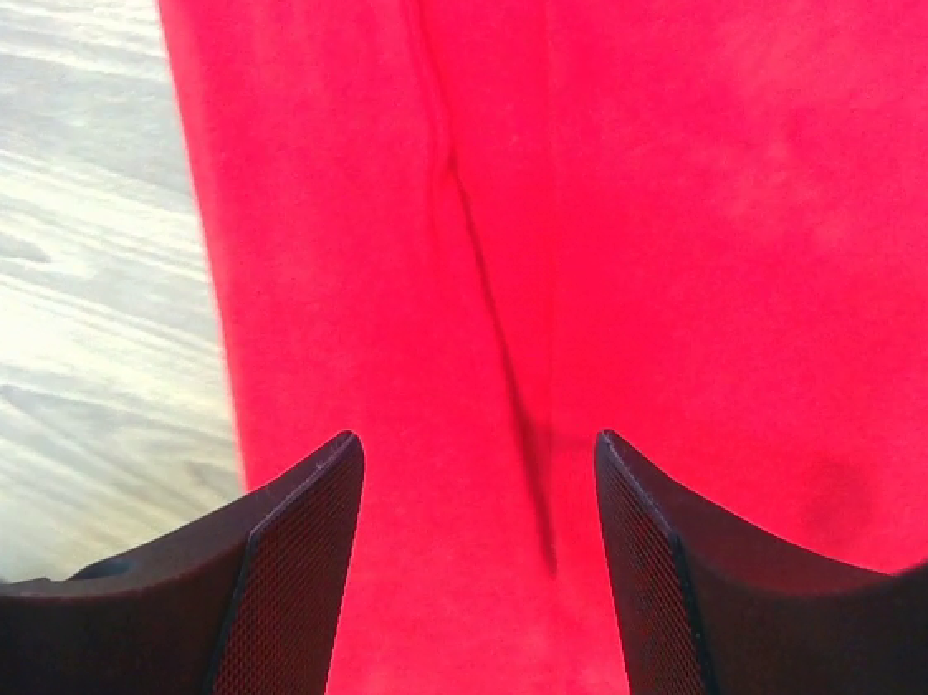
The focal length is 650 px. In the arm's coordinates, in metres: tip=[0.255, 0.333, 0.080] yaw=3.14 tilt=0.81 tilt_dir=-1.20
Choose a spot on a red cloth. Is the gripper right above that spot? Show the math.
Red cloth: at (526, 207)
Where the gripper would land: (551, 398)
Gap right in the picture: about -0.007 m
Gap up in the picture: about 0.059 m
Picture right, in the arm's axes = (cos(yaw), sin(yaw)) = (cos(3.14), sin(3.14)) = (-1.000, 0.002)
Picture up, in the arm's axes = (-sin(yaw), cos(yaw)) = (-0.002, -1.000)
Move = gap right * picture right + gap up * picture up = -0.007 * (-1.000, 0.002) + 0.059 * (-0.002, -1.000) = (0.007, -0.059) m
Target = tip + move = (0.255, 0.333) + (0.007, -0.059) = (0.262, 0.274) m
Distance to move = sqrt(0.007^2 + (-0.059)^2) = 0.059 m
Lined up (within 0.02 m)? 0.059 >= 0.02, so no
